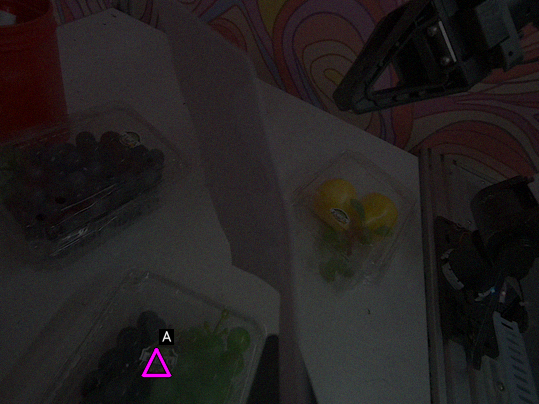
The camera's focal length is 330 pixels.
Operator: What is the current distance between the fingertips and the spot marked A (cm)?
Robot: 17.5
